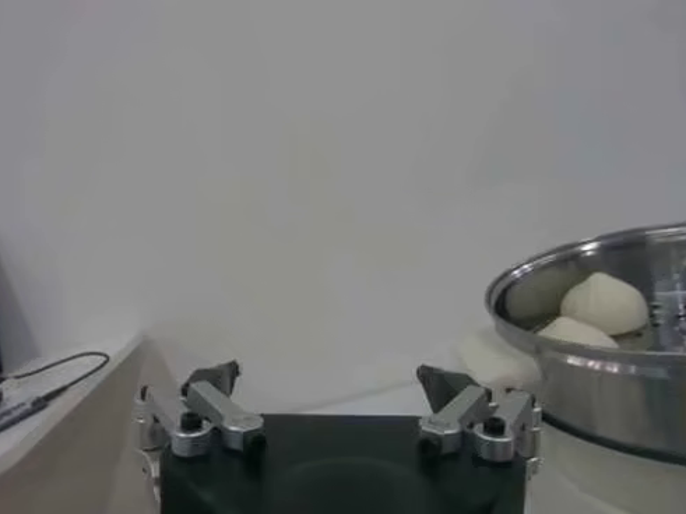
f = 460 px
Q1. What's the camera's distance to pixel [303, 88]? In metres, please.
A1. 0.697

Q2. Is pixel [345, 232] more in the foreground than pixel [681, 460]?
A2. no

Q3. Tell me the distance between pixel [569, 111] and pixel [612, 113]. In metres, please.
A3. 0.062

